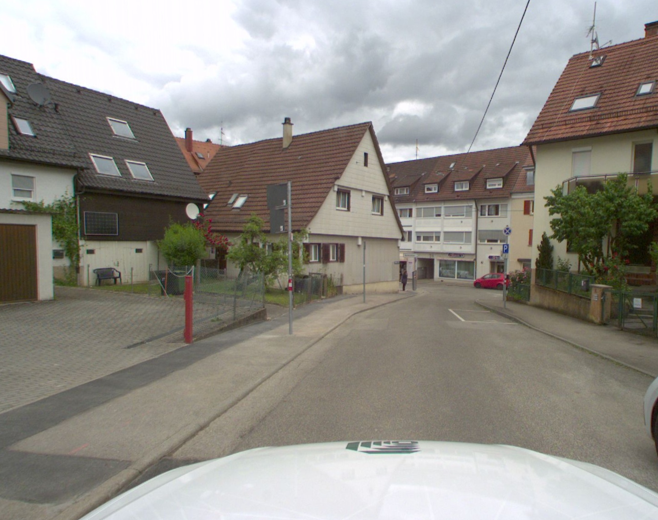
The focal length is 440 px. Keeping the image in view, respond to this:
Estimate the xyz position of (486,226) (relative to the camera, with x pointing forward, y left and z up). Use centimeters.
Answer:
(4487, -1667, 340)

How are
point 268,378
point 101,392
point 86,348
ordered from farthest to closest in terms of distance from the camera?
1. point 86,348
2. point 268,378
3. point 101,392

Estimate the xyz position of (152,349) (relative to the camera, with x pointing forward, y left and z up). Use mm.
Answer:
(8506, 3188, -1628)

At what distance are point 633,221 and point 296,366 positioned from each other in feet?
41.5

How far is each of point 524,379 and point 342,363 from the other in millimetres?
2965

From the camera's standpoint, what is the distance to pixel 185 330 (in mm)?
8868

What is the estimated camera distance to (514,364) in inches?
288

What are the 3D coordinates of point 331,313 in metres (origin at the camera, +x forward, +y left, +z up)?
(16.16, -0.17, -1.94)

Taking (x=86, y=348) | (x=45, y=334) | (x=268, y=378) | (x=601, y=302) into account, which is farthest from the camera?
(x=601, y=302)

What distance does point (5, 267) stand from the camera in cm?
1279

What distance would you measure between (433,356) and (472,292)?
1233 inches

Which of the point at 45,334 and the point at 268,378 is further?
the point at 45,334

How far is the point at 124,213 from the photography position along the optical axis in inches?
920

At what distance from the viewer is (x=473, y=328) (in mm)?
12509

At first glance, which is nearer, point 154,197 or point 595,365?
point 595,365

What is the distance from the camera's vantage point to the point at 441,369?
6848mm

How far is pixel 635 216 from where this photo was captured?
46.8 ft

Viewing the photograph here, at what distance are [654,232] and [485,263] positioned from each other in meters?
28.8

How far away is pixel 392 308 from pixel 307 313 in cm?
542

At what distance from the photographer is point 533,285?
64.4 feet

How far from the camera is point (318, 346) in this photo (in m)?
9.55

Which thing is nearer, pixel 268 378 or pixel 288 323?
pixel 268 378

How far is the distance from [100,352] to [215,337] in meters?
2.20
